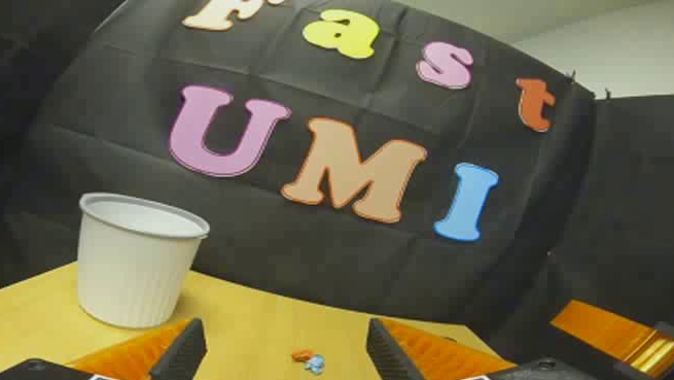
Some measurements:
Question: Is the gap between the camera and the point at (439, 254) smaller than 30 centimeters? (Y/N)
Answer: N

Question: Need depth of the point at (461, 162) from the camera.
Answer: 78.6 centimeters

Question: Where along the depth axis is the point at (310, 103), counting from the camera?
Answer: 73.5 centimeters

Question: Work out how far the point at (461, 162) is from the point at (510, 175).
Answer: 16.7 centimeters

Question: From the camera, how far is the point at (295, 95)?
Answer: 73.1 centimeters

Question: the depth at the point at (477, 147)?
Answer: 79.8 centimeters

